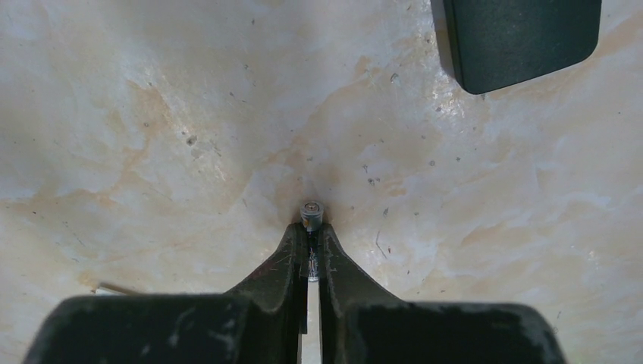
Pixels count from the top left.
Would you say the battery at pixel (311, 213) is less than 2.4cm from the gripper's fingertips?
Yes
